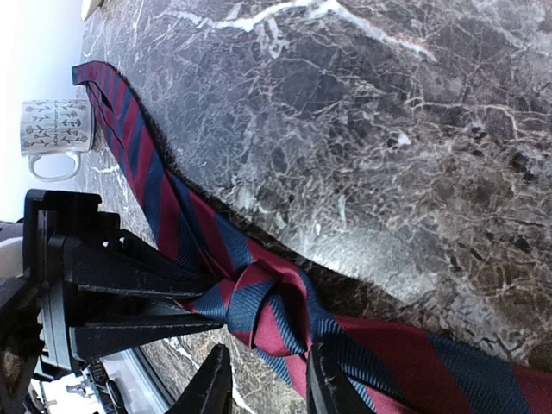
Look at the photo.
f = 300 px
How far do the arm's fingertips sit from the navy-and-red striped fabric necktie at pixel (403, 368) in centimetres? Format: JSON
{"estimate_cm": 4.6}

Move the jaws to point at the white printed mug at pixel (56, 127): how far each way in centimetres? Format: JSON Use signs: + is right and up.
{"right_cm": -30.5, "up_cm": 4.5}

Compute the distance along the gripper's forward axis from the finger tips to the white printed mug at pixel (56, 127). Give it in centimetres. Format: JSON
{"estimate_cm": 29.2}

